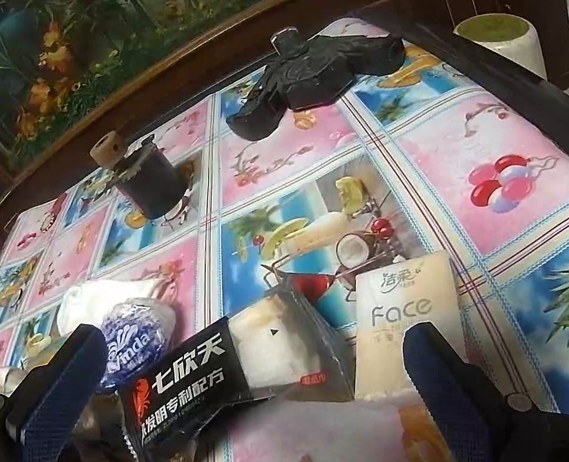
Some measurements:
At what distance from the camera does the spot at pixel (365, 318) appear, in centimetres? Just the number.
16
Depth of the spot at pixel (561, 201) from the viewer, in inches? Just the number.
6
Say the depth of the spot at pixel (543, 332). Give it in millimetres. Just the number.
131
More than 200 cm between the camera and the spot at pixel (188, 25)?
no
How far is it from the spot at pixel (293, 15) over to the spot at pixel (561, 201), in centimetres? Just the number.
111
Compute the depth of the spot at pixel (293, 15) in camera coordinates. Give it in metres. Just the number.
1.04
